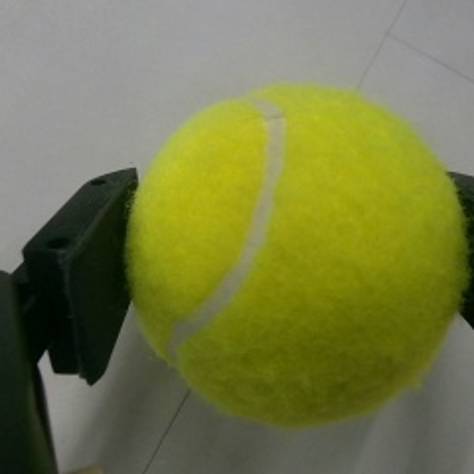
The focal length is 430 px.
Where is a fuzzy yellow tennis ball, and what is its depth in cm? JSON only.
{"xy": [297, 259], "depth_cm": 6.0}
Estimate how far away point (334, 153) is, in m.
0.063
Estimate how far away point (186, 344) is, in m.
0.067
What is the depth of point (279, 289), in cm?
6.1
